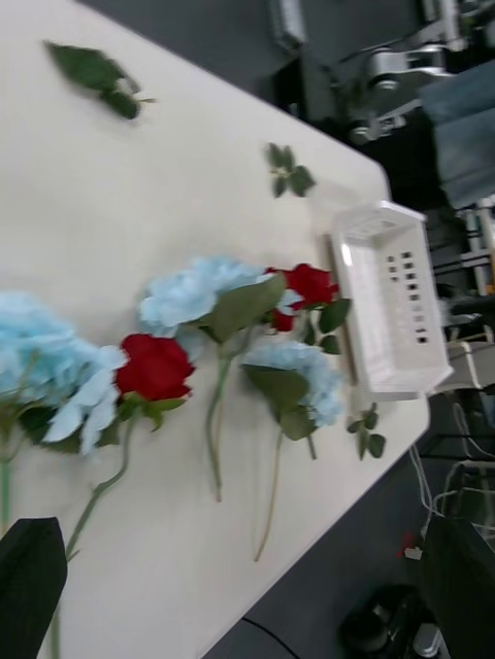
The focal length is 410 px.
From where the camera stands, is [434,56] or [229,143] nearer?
[229,143]

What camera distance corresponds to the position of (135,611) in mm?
385

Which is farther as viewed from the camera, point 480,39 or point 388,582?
point 388,582

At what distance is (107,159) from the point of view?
43.9 cm

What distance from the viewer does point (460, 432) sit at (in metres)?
3.726

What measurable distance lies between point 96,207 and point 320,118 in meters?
2.115

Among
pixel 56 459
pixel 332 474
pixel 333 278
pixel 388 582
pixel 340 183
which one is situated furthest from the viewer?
pixel 388 582

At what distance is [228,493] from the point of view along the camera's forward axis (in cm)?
49.8

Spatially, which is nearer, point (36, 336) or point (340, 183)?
point (36, 336)

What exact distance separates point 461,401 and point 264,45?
3.513 metres

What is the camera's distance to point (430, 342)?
92.1 cm

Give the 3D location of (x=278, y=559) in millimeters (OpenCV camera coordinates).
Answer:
(46, 317, 552)

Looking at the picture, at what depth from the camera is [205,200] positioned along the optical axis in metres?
0.547

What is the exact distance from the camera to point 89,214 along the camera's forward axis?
1.350 feet

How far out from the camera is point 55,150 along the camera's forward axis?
1.292 feet

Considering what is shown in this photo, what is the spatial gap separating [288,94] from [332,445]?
208.6cm

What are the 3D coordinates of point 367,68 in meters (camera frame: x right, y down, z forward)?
(0.586, -1.257, 1.917)

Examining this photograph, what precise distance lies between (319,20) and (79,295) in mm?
3331

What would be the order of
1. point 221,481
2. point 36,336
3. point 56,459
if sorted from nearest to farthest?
point 36,336, point 56,459, point 221,481

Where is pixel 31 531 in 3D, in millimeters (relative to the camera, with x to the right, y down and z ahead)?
(-50, 48, 94)

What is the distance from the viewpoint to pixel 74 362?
31.5cm

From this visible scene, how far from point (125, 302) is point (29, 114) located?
0.198m

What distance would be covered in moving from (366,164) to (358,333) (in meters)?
0.525
